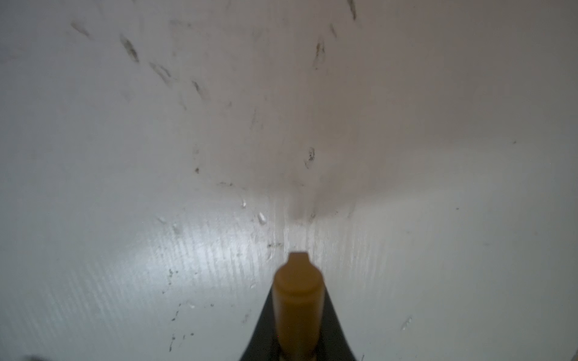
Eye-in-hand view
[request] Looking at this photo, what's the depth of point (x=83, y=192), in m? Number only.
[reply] 0.108
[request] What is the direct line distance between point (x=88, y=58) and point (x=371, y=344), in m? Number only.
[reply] 0.236
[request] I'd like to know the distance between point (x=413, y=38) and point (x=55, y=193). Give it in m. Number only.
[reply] 0.192
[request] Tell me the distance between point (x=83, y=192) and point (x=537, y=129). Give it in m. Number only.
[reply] 0.252
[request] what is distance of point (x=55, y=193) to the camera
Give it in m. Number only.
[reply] 0.107
